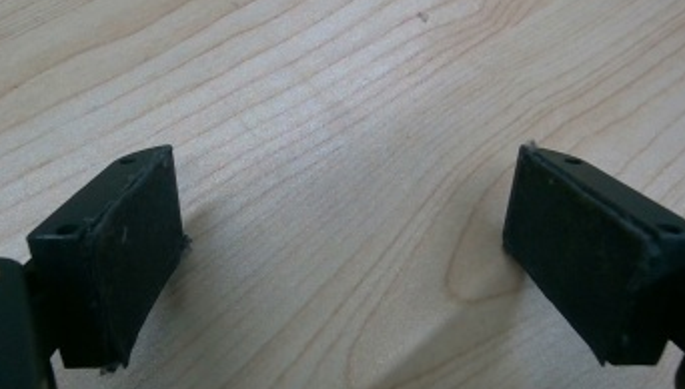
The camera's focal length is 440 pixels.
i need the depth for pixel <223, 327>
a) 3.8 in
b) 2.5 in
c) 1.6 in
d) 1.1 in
a)
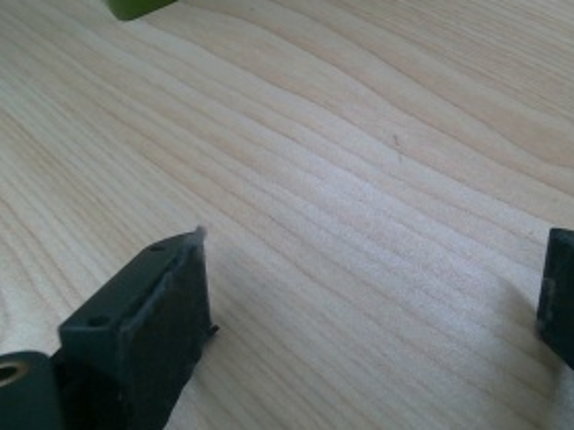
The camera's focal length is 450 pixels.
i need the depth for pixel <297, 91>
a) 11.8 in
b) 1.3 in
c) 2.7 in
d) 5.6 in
d)
